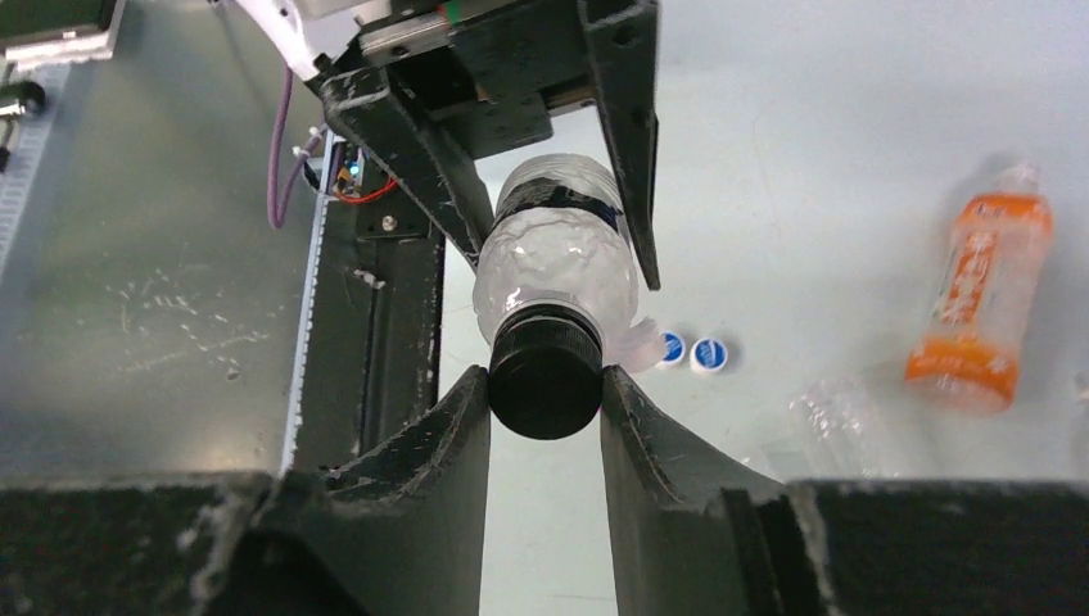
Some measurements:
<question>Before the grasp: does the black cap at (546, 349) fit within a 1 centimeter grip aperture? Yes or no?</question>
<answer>no</answer>
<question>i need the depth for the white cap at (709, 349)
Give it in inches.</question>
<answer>18.0 inches</answer>
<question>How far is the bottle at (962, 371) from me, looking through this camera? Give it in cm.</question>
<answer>38.7 centimeters</answer>
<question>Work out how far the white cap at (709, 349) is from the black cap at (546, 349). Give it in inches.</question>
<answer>13.8 inches</answer>
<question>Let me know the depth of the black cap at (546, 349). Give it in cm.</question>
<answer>13.3 centimeters</answer>
